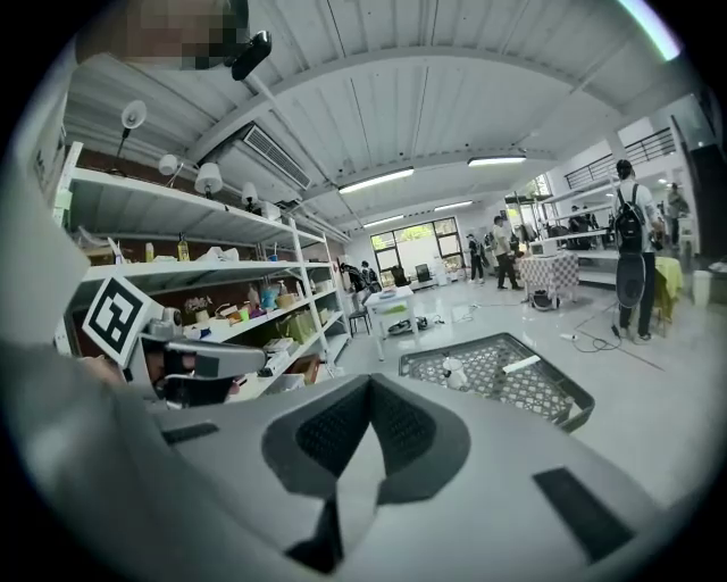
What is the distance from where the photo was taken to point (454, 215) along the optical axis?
17.594 ft

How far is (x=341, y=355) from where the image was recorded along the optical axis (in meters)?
2.54

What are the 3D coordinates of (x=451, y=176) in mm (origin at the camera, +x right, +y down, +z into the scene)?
(1918, -2619, 3361)

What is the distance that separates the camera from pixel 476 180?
11.812ft

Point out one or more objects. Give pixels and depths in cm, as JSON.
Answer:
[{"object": "table", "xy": [398, 298], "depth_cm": 202.1}]

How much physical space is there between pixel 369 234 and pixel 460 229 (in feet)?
10.51

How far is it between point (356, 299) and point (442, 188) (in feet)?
12.23

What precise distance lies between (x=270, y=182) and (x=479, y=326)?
3.54 metres

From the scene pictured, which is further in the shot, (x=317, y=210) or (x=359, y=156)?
(x=317, y=210)

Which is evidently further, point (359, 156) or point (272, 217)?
point (359, 156)

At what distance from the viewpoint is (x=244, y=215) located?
1131 mm

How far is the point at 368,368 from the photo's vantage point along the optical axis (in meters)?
2.01

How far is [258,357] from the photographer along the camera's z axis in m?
0.16

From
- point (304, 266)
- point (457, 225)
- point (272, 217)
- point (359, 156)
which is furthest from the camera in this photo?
point (457, 225)

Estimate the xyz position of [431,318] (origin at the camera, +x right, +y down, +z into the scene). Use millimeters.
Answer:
(1184, 580, 3156)

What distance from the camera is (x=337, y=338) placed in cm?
286.3

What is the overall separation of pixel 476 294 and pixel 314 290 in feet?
12.29

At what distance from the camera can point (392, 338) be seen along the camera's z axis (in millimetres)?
2778
